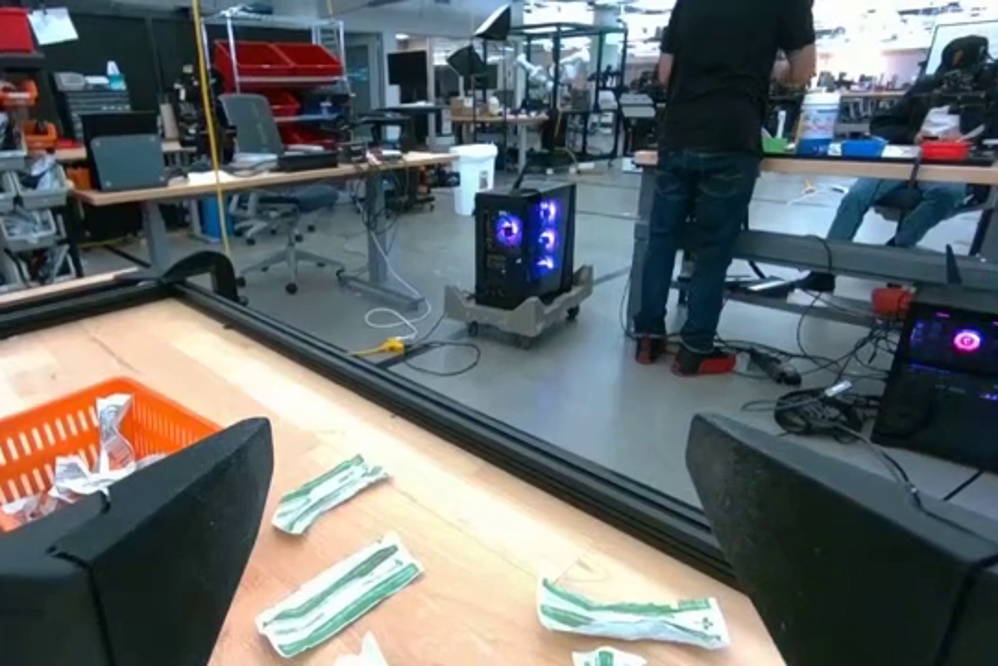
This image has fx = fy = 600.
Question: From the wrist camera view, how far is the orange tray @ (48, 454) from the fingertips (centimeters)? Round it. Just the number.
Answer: 37

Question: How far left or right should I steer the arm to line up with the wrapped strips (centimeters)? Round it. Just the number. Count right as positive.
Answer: -6

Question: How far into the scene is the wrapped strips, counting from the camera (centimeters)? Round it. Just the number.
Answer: 31

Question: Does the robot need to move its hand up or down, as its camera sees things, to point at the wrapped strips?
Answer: down

